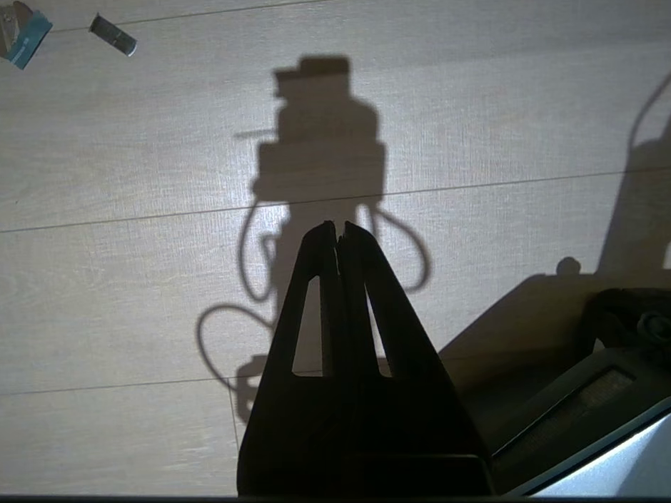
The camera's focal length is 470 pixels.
[INFO] viewer distance to the floor located at 53,280: 0.499 m
[INFO] distance camera to the teal tag located at 31,41: 0.442 m
[INFO] the spot at 249,283 z distance from camera: 0.514 m
[INFO] estimated depth of the spot at 91,267: 0.498 m
[INFO] depth to the spot at 645,247: 0.532 m
[INFO] the spot at 517,73 distance from lens: 0.485 m
[INFO] depth reading for the spot at 483,384: 0.559 m
